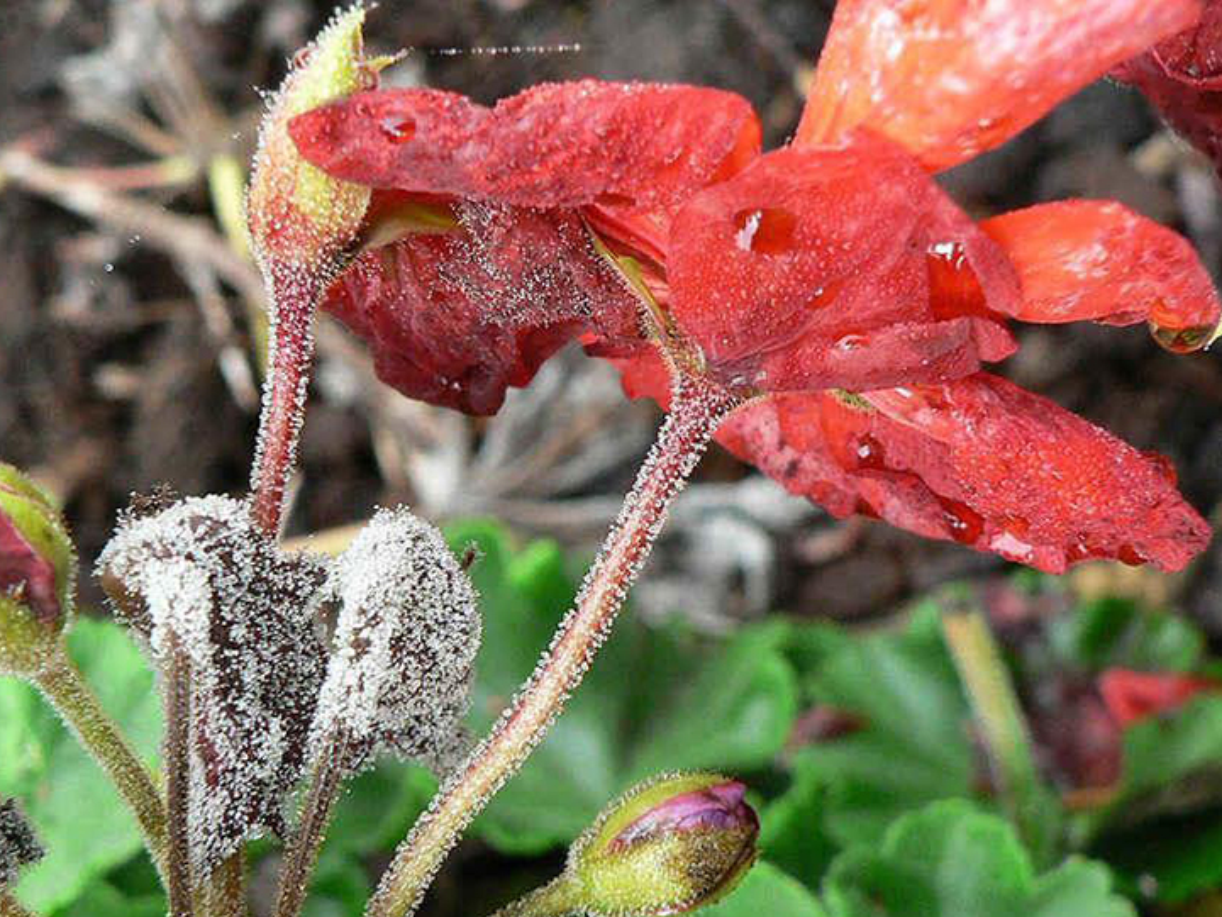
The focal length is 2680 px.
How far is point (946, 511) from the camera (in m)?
0.111
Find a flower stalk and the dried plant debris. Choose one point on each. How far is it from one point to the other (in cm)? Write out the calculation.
Flower stalk: pixel (531, 702), depth ≈ 11.2 cm
Dried plant debris: pixel (226, 653), depth ≈ 11.0 cm
Gap across the image ≈ 1.3 cm
Depth gap = 11.2 − 11.0 = 0.2 cm
Distance = √(gap across the image² + depth gap²) = √(1.3² + 0.2²) = 1.3 cm
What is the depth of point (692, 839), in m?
0.111
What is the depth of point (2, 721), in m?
0.155
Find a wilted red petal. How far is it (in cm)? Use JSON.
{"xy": [975, 472], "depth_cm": 10.6}
